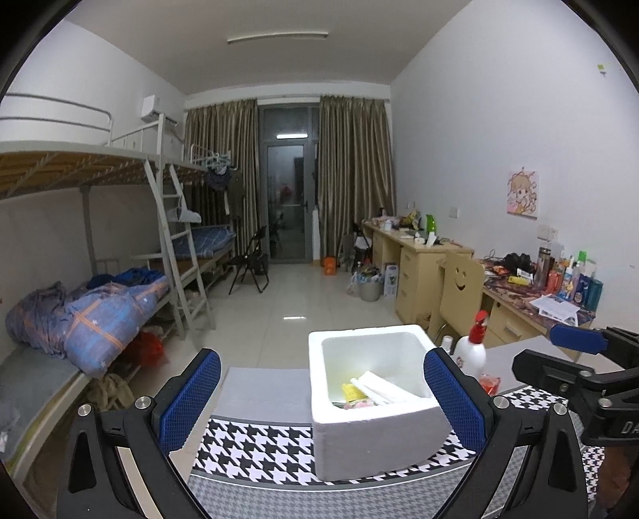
What is the depth value of the surface at (202, 453), in mm? Use a full sentence. Relative to the camera, the surface at (202, 453) sits at a depth of 282 mm.
How far is the surface at (283, 327) away from the surface at (397, 389), in mm? Use a full sentence. Measured in 3D, the distance from the surface at (283, 327) to the surface at (397, 389) is 1865 mm.
How far is it from the surface at (467, 285) over to the surface at (320, 254), in mm? Use a full sentence. distance from the surface at (467, 285) to the surface at (320, 254) is roughly 2940 mm
Checking: how far is the surface at (349, 234) from the surface at (202, 453), in mm? Use a full sentence. A straight line from the surface at (349, 234) to the surface at (202, 453) would be 3306 mm long.
Would the surface at (517, 178) be more than 500 mm from the camera in this shot? Yes
